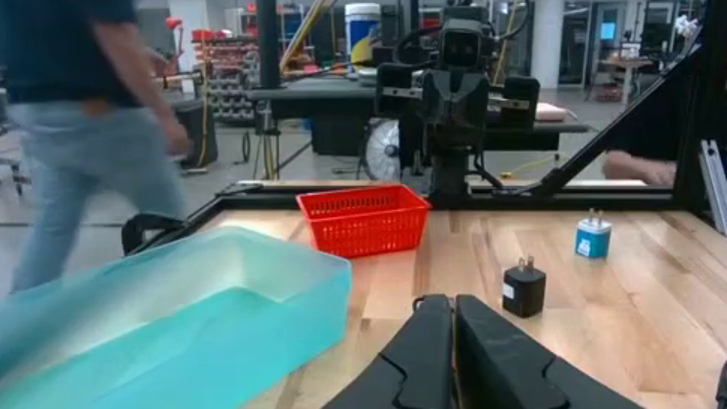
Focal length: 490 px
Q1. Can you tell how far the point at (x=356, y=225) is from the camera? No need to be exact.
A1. 58 centimeters.

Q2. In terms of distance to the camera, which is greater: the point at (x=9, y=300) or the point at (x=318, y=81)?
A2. The point at (x=318, y=81).

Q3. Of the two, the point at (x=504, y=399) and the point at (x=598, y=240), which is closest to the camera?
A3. The point at (x=504, y=399).

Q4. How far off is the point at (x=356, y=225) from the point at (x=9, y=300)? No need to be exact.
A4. 33 centimeters.

